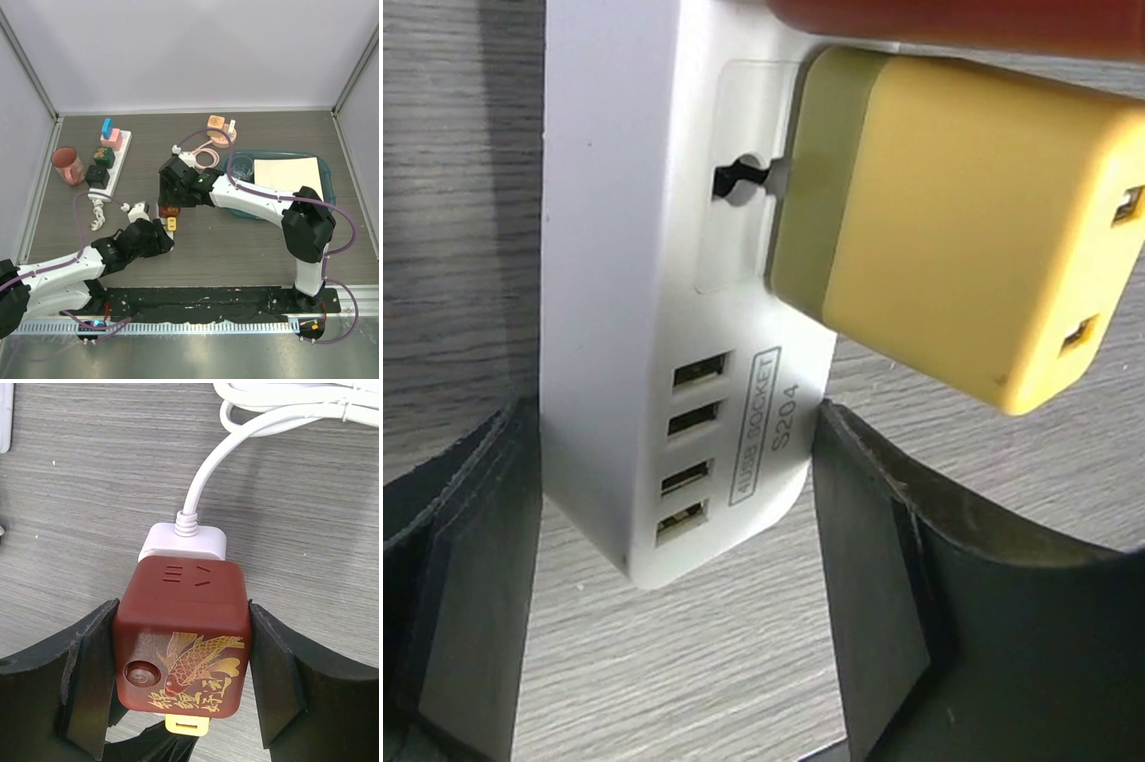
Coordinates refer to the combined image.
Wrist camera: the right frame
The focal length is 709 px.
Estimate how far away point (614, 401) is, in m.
0.12
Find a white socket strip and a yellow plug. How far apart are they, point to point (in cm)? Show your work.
White socket strip: pixel (621, 169), depth ~ 9.8 cm
Yellow plug: pixel (962, 250), depth ~ 8.6 cm
Difference in the image plane ~ 4.5 cm
Depth difference = 9.8 - 8.6 = 1.2 cm
Straight-line distance = sqrt(difference in the image plane**2 + depth difference**2) = sqrt(4.5**2 + 1.2**2) = 4.7 cm
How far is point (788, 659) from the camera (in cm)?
20.4
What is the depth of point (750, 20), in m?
0.09
